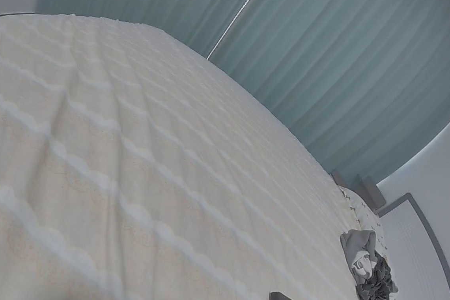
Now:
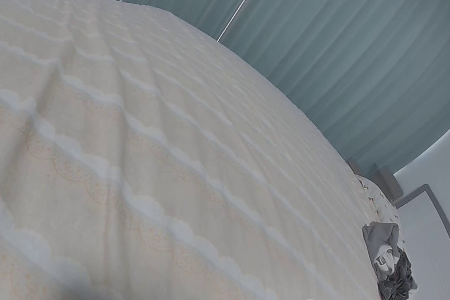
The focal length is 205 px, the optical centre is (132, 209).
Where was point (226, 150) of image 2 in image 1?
[206, 167]
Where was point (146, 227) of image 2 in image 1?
[137, 228]
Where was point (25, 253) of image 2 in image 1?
[47, 244]
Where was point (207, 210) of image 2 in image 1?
[186, 216]
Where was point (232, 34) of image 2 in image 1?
[223, 49]
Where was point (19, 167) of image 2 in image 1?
[40, 179]
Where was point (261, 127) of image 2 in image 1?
[240, 144]
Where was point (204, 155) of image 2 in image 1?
[185, 171]
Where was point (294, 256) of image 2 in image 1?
[263, 257]
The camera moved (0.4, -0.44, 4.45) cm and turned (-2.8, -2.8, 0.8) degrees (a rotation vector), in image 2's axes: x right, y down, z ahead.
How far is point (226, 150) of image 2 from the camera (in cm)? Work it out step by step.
Same point in image 1: (206, 167)
Lens distortion: too large to triangulate
Estimated depth ≈ 23.9 cm
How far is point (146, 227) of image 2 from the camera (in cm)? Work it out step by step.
Same point in image 1: (137, 228)
Lens distortion: small
With the camera's turn undone = (137, 228) rotated by (2.8, 2.8, -0.8) degrees = (147, 218)
Parallax in y = 218 - 227 = -9 px, too small to triangulate
Estimated depth ≈ 14.3 cm
